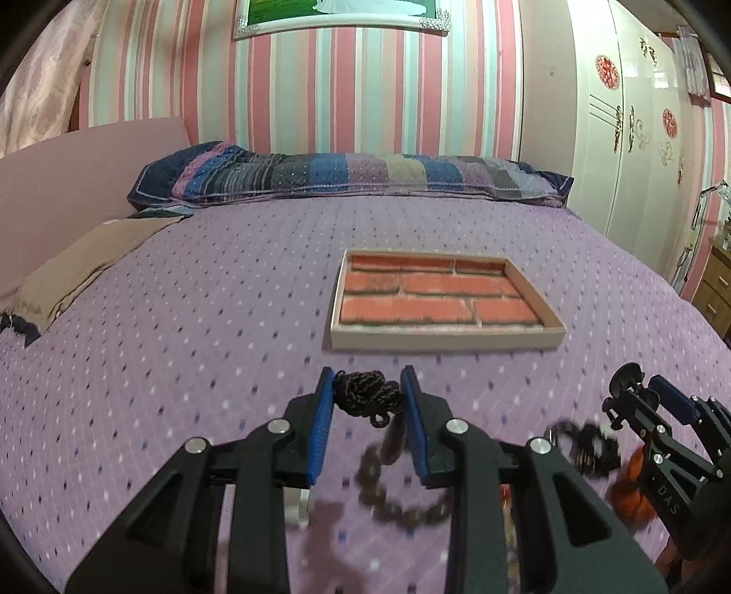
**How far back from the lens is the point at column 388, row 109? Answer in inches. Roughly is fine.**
about 56 in

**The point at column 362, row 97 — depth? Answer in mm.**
about 1390 mm

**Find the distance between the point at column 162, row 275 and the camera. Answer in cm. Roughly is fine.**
about 52 cm

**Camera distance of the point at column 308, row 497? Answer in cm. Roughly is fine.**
about 19 cm

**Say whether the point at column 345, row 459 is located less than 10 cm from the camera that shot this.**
no

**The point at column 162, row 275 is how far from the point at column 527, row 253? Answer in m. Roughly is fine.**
about 0.88 m

